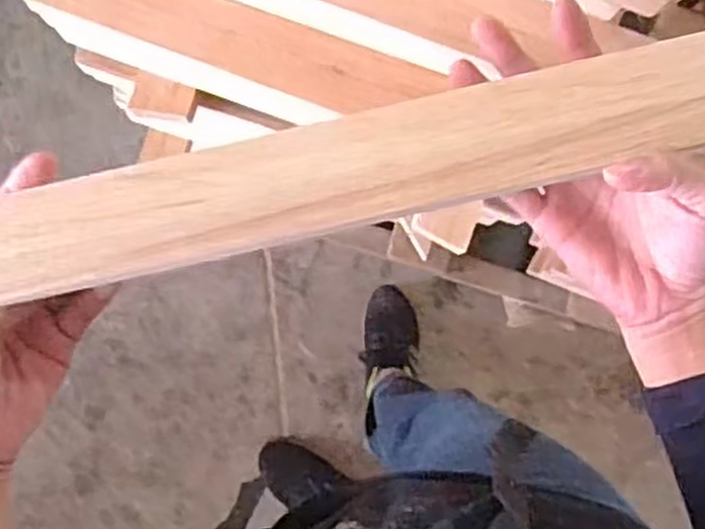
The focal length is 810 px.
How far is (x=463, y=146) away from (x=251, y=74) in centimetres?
25.4

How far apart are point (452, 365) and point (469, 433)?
61.0cm

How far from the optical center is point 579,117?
382 mm

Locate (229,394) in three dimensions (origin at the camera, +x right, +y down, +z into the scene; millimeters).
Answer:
(-204, 217, 1391)

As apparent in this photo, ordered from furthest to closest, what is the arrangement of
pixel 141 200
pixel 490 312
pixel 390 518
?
pixel 490 312 → pixel 390 518 → pixel 141 200

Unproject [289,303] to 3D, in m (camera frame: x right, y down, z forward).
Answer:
(-0.104, 0.065, 1.382)

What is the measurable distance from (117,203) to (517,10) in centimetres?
27.9

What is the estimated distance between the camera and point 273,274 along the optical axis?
4.505 ft

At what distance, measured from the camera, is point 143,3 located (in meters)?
0.565

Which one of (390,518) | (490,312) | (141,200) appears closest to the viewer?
(141,200)

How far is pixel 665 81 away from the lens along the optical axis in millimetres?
381

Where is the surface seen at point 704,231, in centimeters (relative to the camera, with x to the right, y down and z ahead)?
(16.9, -1.6, 37.7)

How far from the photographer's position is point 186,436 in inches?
54.38

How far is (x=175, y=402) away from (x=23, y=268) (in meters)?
1.046

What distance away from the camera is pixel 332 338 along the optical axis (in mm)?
1387

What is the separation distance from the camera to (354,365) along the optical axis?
1385mm

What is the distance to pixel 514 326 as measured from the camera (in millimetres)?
1314

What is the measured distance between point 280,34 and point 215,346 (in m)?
0.893

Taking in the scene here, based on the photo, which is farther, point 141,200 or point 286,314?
point 286,314

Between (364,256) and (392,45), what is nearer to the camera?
(392,45)

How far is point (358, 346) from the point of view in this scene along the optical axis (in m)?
1.388

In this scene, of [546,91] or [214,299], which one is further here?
[214,299]

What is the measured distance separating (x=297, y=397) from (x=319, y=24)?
0.919 m
